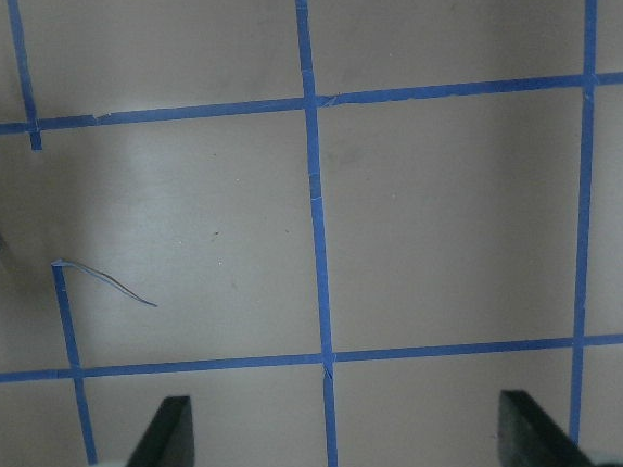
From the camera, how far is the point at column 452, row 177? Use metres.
Estimated at 0.450 m.
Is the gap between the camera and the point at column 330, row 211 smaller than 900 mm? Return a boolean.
True
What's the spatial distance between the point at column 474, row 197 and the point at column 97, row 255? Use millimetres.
Around 351 mm, point to point.
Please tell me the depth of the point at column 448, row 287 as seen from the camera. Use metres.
Roughly 0.474 m.
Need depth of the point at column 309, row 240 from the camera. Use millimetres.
Roughly 465 mm from the viewpoint.
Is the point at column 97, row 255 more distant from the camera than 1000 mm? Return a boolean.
False
